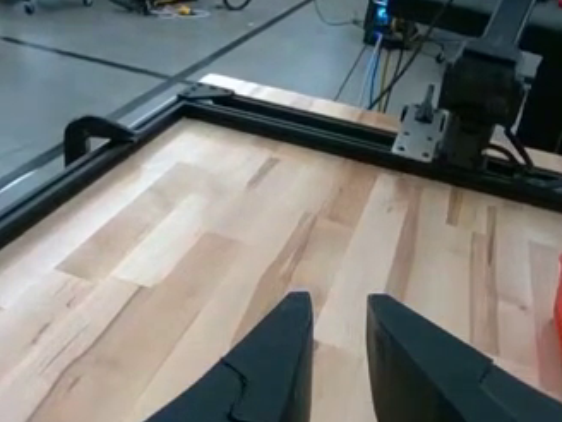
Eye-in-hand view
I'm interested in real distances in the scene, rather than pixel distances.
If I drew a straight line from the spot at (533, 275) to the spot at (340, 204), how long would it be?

20.7 centimeters

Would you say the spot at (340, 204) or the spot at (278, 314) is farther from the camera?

the spot at (340, 204)

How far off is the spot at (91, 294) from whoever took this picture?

44.2 centimeters

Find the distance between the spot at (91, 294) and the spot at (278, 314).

38.1 centimeters

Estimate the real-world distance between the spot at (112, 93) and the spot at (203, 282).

264.5 centimeters

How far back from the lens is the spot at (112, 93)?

289.8 centimeters

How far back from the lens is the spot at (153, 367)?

38.6 centimeters

